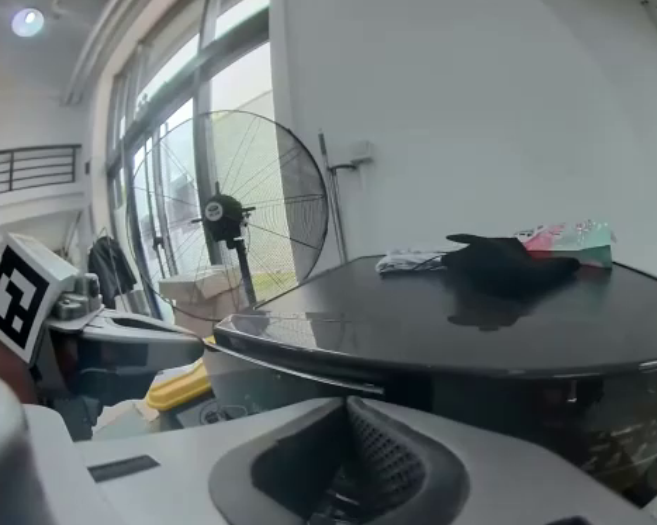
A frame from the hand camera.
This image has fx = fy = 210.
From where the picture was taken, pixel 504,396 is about 8.6 centimeters away.
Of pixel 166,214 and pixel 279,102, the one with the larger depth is pixel 166,214.
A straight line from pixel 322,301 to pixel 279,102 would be 113.6 centimeters long.
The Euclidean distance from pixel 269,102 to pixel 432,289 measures 172.2 centimeters.
